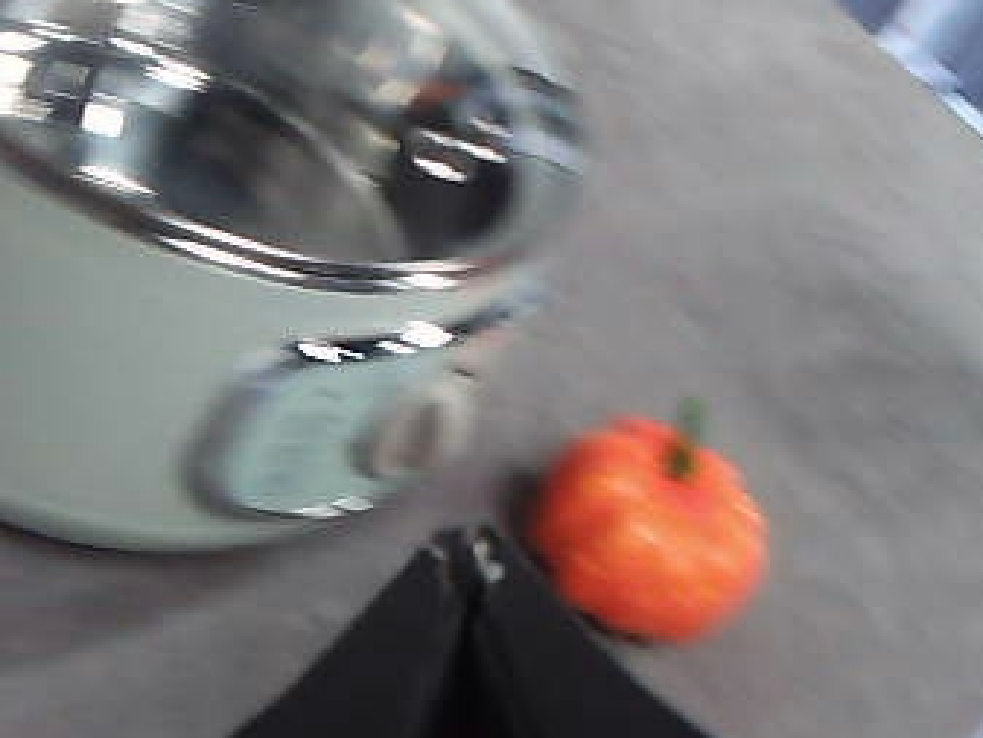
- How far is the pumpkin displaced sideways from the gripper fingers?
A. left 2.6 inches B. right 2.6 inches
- B.
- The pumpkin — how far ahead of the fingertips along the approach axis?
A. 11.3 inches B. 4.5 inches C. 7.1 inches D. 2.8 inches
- A.
